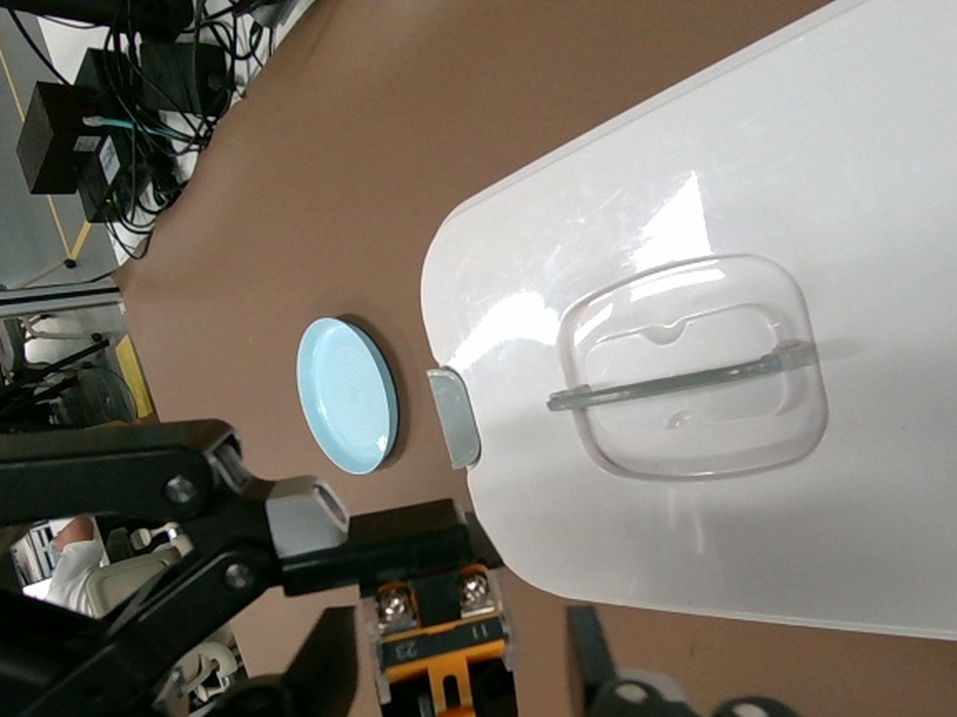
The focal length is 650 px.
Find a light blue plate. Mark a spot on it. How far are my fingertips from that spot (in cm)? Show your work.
Where the fingertips would meet: pixel (457, 636), depth ≈ 16.4 cm
Light blue plate: pixel (347, 386), depth ≈ 76.7 cm
Forward = object depth - fingertip depth = 76.7 - 16.4 = 60.3 cm
Right of the fingertips ≈ -17.1 cm
Down from the fingertips ≈ -7.8 cm
Total distance = √(forward² + right² + down²) = √(60.3² + (-17.1)² + (-7.8)²) = 63.2 cm
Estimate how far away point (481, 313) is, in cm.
37.1
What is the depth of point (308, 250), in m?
0.76
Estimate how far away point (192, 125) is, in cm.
88.2
